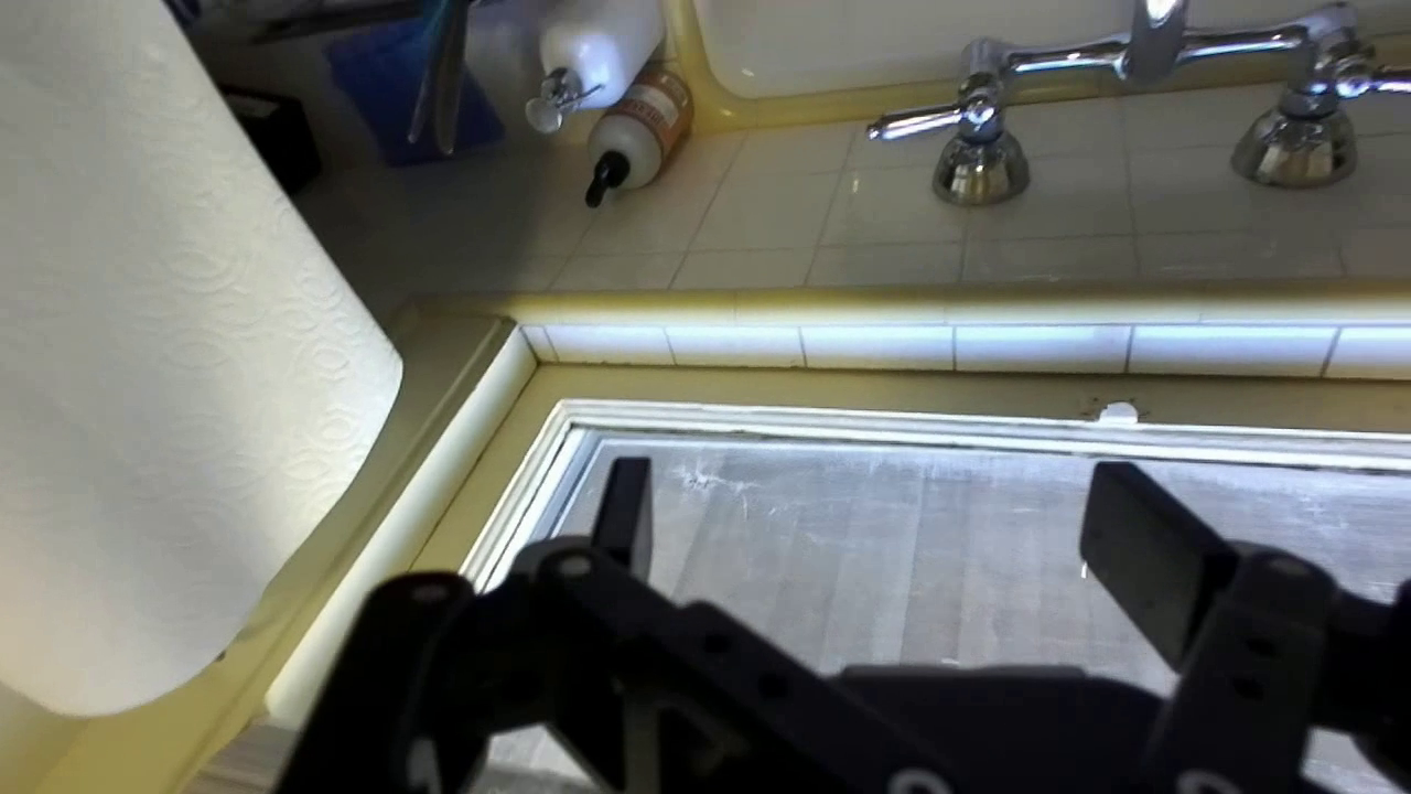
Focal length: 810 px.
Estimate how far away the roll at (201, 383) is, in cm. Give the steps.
Physical size ≈ 27.4 cm
Edges: (201, 66), (201, 671)
Size in the image = 671 − 66 = 605 px
Distance = focal length × physical size / size in the image = 810 × 27.4 / 605 = 36.7 cm
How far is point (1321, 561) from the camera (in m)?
0.481
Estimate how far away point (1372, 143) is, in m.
0.551
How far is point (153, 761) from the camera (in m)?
0.423
